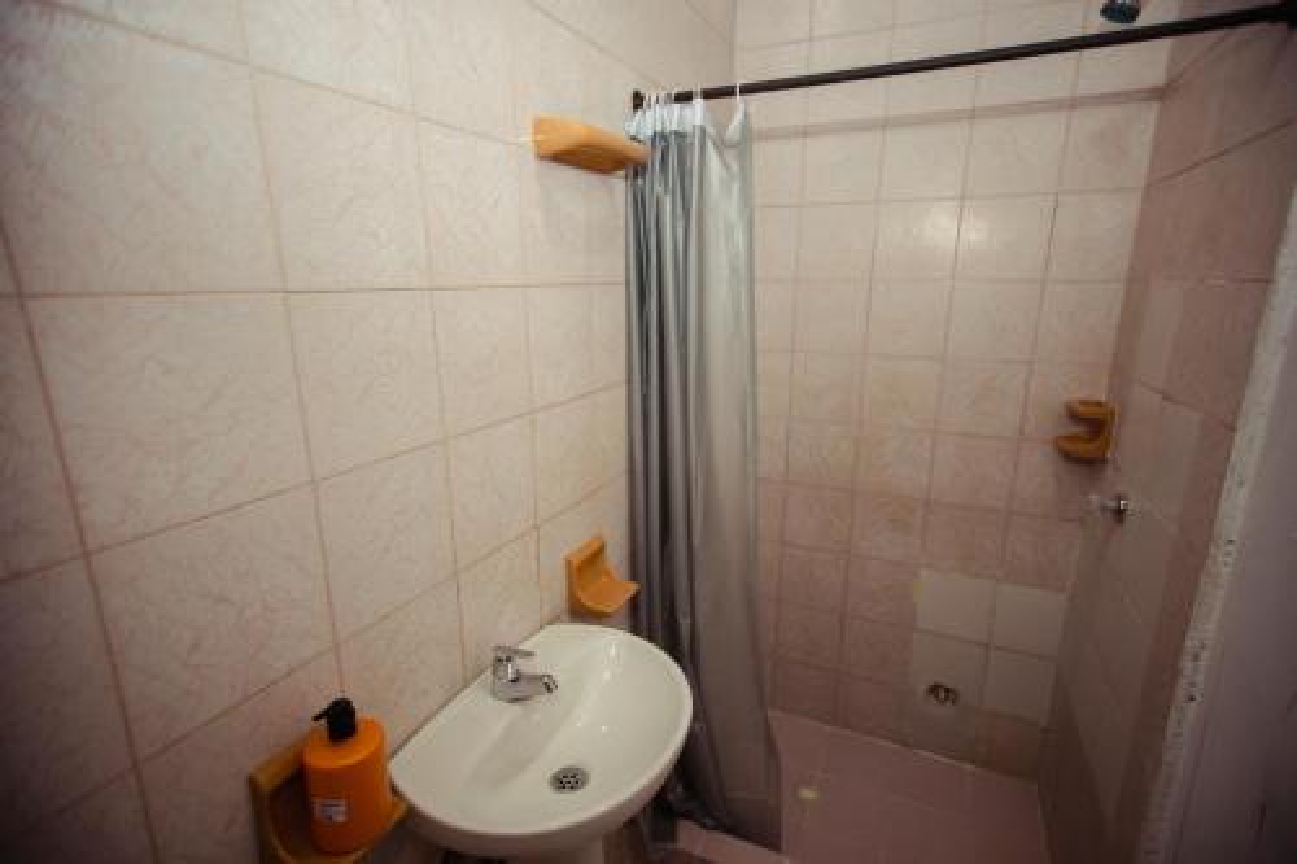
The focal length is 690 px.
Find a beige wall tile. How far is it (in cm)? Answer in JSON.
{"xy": [169, 406], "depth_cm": 68.2}
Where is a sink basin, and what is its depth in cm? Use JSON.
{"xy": [548, 751], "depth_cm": 106.0}
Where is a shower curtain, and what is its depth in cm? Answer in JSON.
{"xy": [699, 452], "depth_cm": 141.3}
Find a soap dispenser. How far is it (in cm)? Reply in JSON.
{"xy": [346, 779], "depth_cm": 77.8}
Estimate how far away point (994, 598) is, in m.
1.670
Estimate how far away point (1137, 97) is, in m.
1.355
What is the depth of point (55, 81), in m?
0.594
